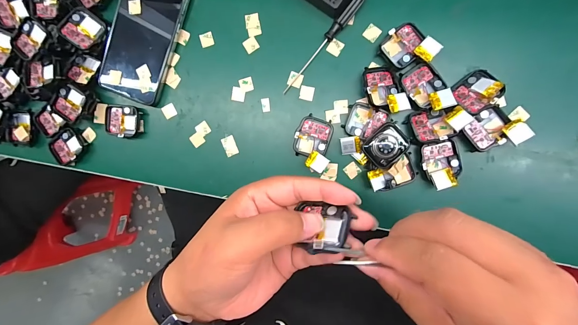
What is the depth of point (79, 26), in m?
0.31
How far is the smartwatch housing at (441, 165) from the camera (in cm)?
28.5
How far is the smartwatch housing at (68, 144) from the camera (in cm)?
34.3
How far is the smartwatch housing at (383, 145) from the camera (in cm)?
27.9
